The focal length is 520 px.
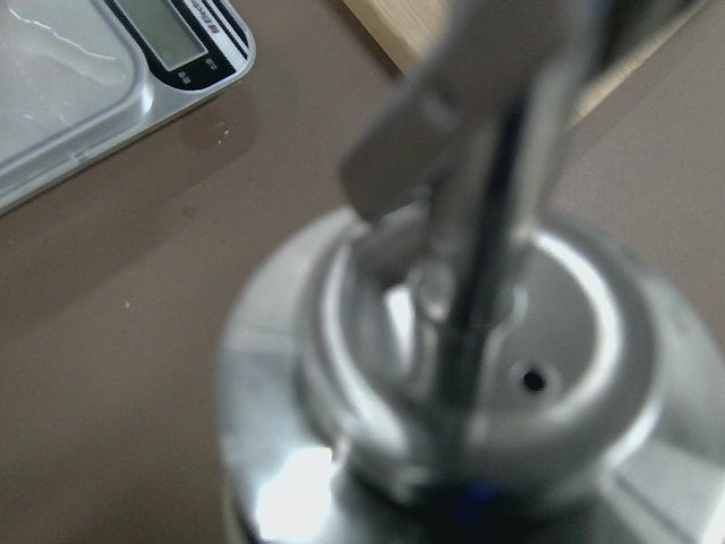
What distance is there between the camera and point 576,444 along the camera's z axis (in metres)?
0.101

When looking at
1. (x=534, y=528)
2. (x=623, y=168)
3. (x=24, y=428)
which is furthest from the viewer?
(x=623, y=168)

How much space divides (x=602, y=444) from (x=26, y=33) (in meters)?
0.237

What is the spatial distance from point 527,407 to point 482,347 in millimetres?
15

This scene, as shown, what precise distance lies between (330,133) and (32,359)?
0.559 feet

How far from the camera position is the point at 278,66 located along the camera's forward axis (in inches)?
10.65

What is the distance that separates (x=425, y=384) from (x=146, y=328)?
0.531 ft

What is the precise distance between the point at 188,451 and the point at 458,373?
0.161 meters

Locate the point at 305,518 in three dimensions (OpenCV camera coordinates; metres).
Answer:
(-0.012, 0.049, 0.103)

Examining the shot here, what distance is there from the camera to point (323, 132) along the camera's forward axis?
10.68 inches

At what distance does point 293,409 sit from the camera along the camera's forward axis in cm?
11.3

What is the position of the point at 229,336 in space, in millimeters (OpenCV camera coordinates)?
(-60, 29, 234)

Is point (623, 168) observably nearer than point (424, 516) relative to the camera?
No

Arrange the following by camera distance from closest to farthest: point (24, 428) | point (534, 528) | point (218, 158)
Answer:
1. point (534, 528)
2. point (24, 428)
3. point (218, 158)

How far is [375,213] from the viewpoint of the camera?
0.099m

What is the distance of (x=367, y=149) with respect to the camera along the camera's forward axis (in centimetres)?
9.2

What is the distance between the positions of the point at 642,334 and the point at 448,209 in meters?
0.056

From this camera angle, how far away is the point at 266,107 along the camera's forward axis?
0.868ft

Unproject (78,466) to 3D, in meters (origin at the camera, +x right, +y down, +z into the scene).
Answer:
(-0.115, 0.079, 0.211)

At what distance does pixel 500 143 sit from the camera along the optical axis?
0.076 metres

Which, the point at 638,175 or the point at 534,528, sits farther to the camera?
the point at 638,175

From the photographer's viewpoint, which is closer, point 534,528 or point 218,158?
point 534,528

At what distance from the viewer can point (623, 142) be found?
33.1cm
